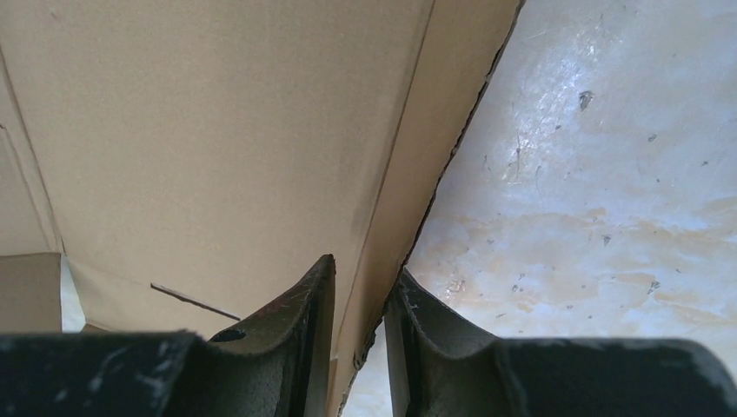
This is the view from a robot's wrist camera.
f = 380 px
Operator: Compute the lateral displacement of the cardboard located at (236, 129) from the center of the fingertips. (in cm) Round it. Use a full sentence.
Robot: The TCP must translate sideways to align with the cardboard located at (236, 129), by 5 centimeters left.
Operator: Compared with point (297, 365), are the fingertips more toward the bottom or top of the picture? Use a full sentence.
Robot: The fingertips are nearer the top of the picture than point (297, 365).
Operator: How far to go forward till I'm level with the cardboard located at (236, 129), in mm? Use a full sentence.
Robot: Ignoring sideways offset, the cardboard located at (236, 129) is ahead of the fingertips along the gripper's pointing direction by 50 millimeters.
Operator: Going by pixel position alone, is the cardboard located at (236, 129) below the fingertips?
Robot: No.
